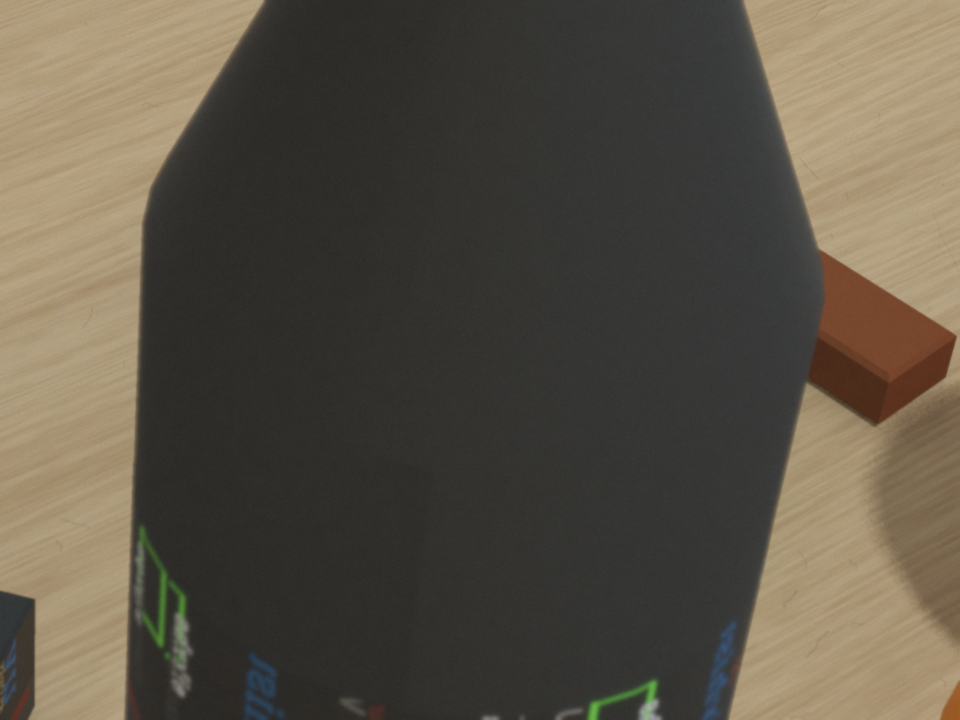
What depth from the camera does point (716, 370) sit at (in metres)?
0.294

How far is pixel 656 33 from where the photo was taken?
0.280 metres

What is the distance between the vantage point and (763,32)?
2.288 ft

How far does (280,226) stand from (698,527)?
0.056 meters

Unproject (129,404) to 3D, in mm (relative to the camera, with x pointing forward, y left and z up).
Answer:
(570, 70, -9)

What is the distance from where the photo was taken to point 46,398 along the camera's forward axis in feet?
1.866

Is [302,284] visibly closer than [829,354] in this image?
Yes

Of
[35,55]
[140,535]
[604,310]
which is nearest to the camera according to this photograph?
[604,310]

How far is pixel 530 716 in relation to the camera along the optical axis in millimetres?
313

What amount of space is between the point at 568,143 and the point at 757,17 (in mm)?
432

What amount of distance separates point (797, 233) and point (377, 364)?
0.051 m

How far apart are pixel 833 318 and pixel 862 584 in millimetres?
66

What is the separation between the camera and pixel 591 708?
31.5 cm

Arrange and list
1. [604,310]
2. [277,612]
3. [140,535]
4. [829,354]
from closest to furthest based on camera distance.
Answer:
[604,310] < [277,612] < [140,535] < [829,354]

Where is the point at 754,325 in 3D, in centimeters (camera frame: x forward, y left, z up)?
(29.8, -2.9, 0.4)

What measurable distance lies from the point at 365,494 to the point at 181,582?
1.46 inches

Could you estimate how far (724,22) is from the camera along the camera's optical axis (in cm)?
28.8

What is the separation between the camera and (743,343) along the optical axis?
0.297m

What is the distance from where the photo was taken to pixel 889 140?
2.190 ft

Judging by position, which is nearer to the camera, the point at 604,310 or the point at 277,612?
the point at 604,310

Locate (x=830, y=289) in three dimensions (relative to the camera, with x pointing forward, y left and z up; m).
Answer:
(0.599, -0.074, 0.015)

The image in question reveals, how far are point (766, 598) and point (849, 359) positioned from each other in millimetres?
63

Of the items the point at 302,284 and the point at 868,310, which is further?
the point at 868,310
